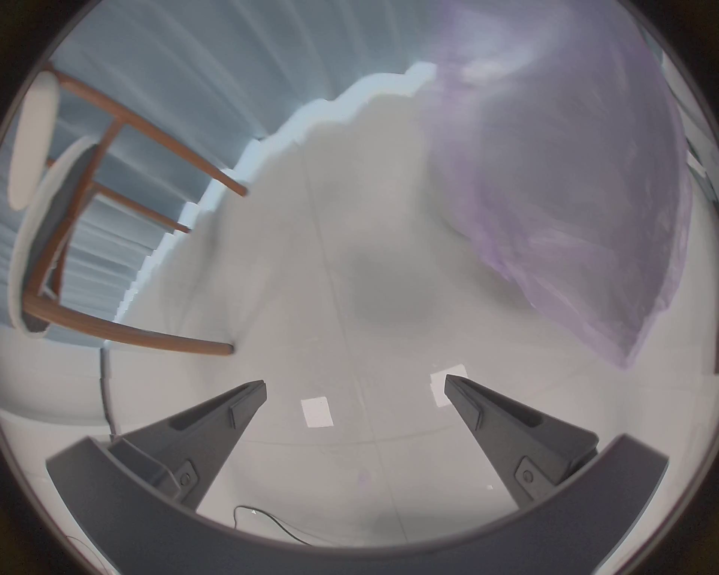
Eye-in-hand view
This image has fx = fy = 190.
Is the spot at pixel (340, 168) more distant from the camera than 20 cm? yes
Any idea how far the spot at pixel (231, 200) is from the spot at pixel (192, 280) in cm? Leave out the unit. 27.4
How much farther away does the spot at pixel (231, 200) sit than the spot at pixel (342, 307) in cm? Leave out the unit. 19.1
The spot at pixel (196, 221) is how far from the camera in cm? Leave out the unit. 56.0
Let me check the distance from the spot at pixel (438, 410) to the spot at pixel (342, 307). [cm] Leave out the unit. 21.0
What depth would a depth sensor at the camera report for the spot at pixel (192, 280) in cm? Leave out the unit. 48.4
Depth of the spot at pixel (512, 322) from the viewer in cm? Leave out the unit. 22.3
